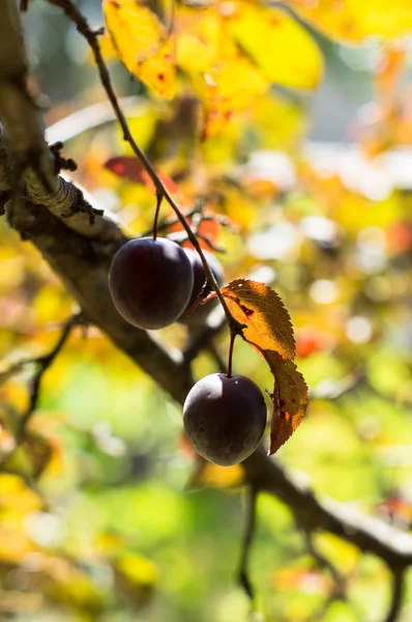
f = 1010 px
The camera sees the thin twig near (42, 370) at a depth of 44.3 cm.
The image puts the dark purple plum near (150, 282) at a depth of 33.7 cm.
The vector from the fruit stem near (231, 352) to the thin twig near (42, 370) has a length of 12.6 cm.
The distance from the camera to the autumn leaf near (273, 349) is 34.6 cm.
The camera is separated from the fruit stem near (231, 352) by 34.5 cm.
